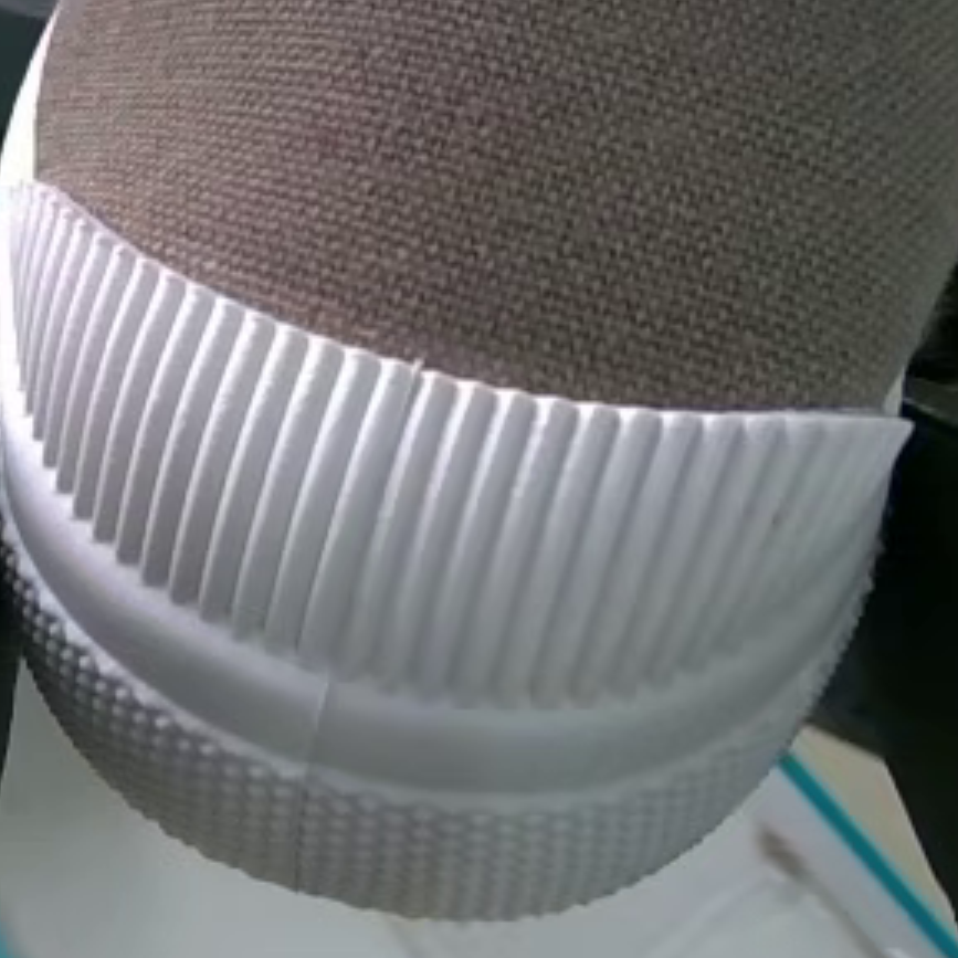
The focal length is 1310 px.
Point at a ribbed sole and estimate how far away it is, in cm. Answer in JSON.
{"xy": [425, 644], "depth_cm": 6.4}
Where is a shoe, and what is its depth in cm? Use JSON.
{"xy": [505, 120], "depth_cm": 6.5}
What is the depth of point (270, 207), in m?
0.068
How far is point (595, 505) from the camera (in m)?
0.063
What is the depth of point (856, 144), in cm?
6.8
